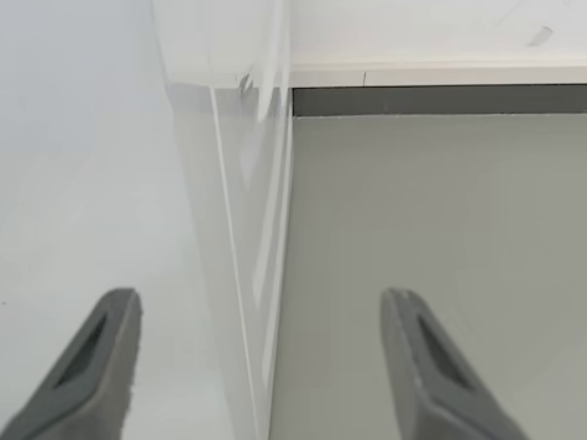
**Question:** Which one's nearer, pixel (502,345) or pixel (211,430)?
**Answer:** pixel (211,430)

**Question:** At which pixel can you see the dark skirting strip, and how far away, in cm? If something is missing from the image, reply N/A.
**Answer:** (562,97), 81.2 cm

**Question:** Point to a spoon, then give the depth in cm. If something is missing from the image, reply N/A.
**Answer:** N/A

**Question:** Depth reading at pixel (103,80) in cm?
**Answer:** 16.6

